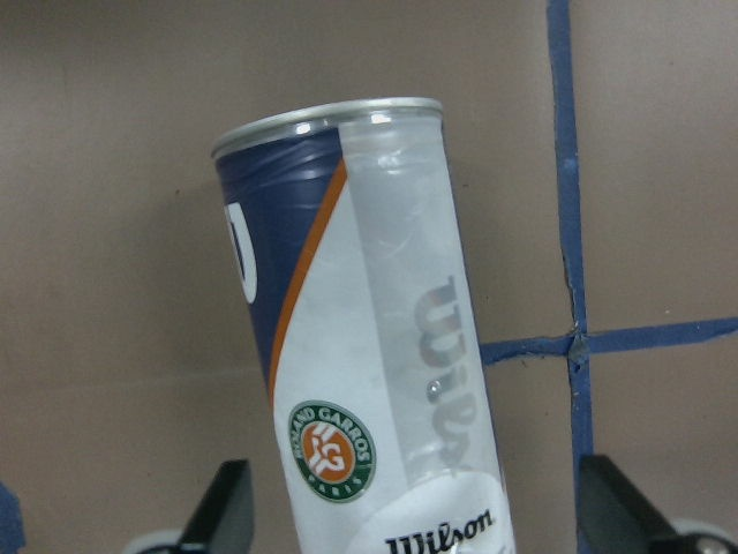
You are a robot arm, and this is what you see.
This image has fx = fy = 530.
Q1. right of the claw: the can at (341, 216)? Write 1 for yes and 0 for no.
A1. 0

